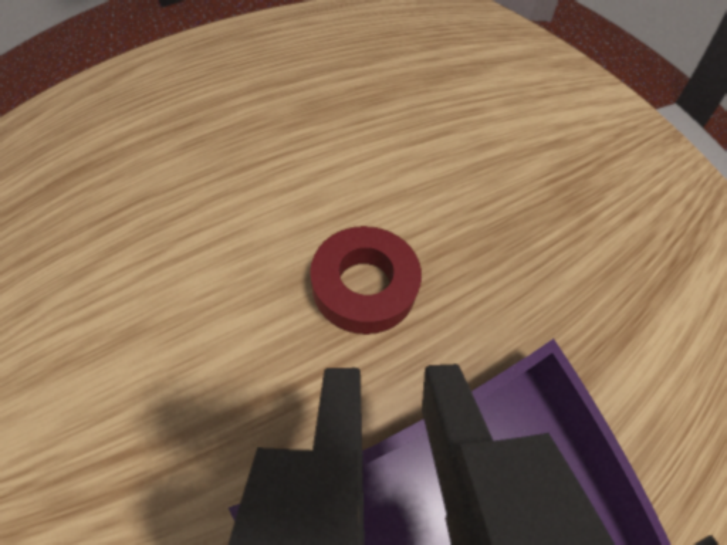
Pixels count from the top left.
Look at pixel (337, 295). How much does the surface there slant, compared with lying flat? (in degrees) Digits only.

0

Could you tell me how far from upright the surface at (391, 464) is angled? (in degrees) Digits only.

90

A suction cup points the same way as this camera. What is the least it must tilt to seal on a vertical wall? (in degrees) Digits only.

58

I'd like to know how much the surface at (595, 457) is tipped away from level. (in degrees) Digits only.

90

